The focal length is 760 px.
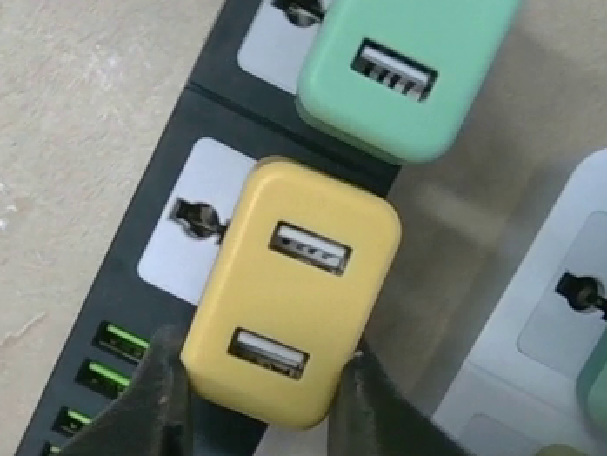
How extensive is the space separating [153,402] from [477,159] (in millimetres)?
117

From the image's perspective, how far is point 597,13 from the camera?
0.612 ft

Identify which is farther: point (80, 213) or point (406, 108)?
point (80, 213)

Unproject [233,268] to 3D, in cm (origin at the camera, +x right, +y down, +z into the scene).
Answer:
(-1.1, 0.6, 11.7)

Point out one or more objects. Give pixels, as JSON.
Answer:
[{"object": "black strip", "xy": [66, 437]}]

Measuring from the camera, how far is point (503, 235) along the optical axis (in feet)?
0.620

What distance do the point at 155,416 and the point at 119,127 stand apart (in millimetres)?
114

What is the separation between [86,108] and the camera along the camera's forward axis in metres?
0.195

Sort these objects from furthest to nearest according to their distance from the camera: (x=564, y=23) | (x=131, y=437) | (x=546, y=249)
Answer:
(x=564, y=23) → (x=546, y=249) → (x=131, y=437)

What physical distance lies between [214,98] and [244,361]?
0.206 ft

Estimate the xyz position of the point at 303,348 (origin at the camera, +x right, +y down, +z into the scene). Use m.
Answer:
(0.000, 0.019, 0.119)

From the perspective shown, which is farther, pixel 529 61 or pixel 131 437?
pixel 529 61

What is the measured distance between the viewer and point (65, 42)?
0.638 ft

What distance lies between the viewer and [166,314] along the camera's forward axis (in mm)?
162

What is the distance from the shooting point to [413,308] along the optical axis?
0.633 ft

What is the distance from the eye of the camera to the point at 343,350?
11.9 centimetres

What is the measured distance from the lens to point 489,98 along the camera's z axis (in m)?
0.189

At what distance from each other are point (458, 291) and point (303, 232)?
0.279 ft
